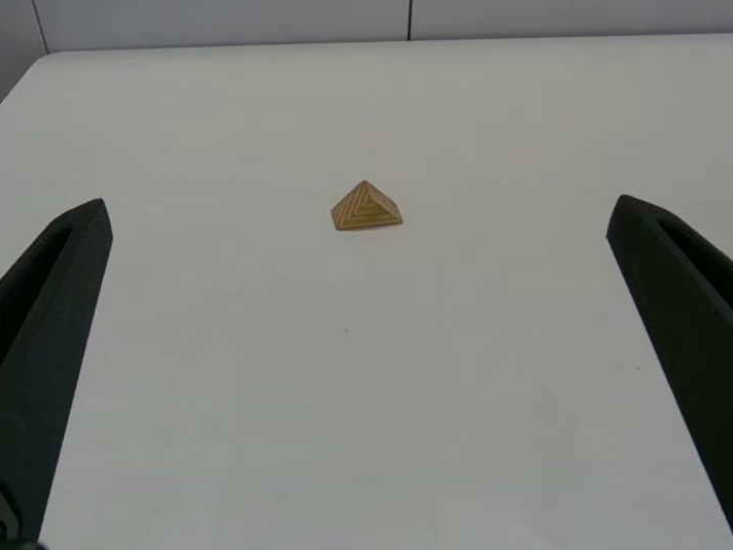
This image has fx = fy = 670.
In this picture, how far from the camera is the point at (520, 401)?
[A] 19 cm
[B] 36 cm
B
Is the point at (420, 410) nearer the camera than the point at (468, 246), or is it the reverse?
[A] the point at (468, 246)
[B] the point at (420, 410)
B
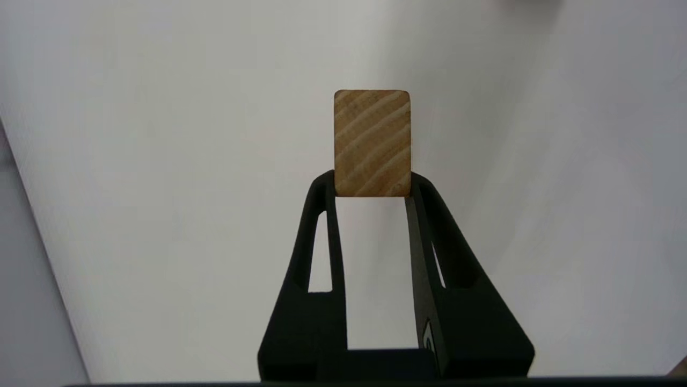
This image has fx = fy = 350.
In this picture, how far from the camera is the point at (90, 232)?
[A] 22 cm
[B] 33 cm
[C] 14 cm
B
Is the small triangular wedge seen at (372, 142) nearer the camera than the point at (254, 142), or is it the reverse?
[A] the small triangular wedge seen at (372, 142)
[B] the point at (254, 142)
A
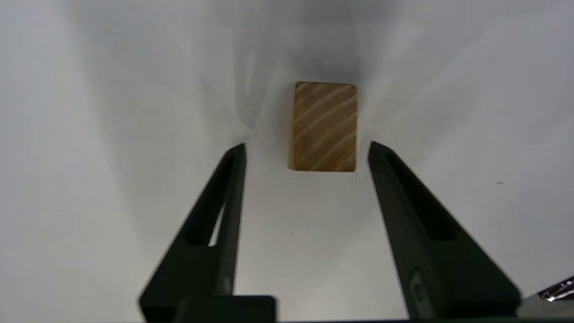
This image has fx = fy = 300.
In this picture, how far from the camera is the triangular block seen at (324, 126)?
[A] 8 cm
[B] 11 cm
B
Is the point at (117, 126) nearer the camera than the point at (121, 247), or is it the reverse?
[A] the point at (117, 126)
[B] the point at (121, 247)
A
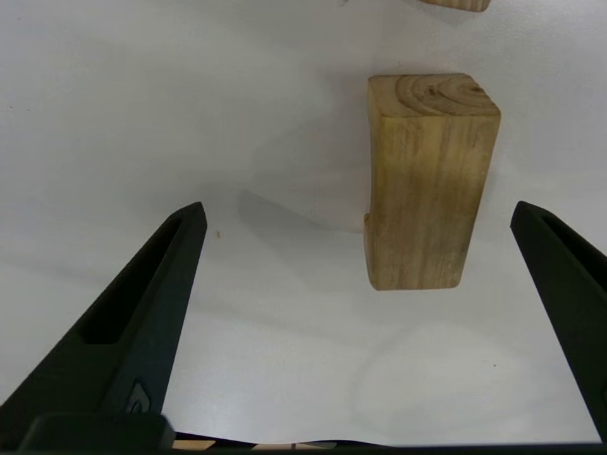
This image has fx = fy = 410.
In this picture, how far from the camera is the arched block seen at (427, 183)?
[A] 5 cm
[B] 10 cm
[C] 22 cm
B
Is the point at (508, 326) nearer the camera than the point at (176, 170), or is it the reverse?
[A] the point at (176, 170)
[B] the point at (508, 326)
A
